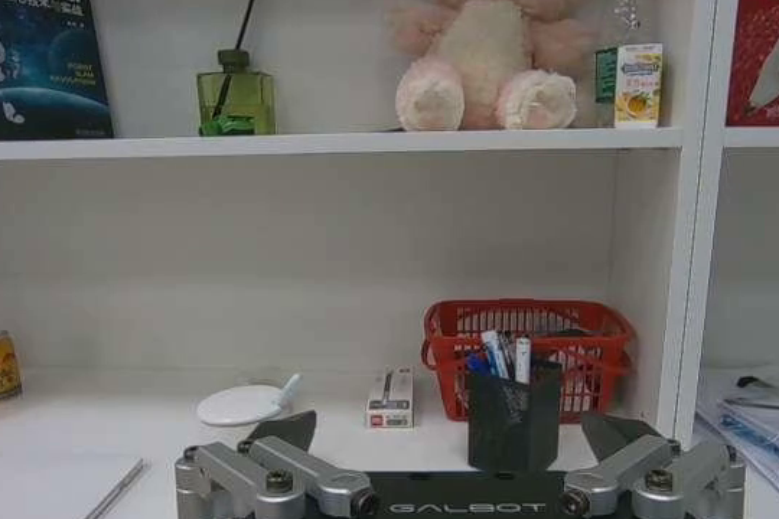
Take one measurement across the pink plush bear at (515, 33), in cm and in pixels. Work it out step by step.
Actual size ≈ 22.3 cm
Opposite edges: (394, 35), (589, 32)
Size in pixels = √((589 - 394)² + (35 - 32)²) = 195 px
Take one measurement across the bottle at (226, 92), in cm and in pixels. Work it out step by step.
Actual size ≈ 9.8 cm
Opposite edges: (199, 94), (273, 90)
Size in pixels = √((273 - 199)² + (94 - 90)²) = 74 px
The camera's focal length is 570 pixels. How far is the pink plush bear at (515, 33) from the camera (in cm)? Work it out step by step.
Depth = focal length · actual size / size in pixels = 570 · 22.3 / 195 = 65.2 cm
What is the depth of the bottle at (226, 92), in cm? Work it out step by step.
Depth = focal length · actual size / size in pixels = 570 · 9.8 / 74 = 75.5 cm
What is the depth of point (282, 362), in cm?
88.1
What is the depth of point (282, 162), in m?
0.809
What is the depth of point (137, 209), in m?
0.843
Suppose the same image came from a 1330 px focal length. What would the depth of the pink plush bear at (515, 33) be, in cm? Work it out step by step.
Depth = focal length · actual size / size in pixels = 1330 · 22.3 / 195 = 152.1 cm
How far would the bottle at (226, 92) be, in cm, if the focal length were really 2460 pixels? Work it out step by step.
Depth = focal length · actual size / size in pixels = 2460 · 9.8 / 74 = 325.8 cm
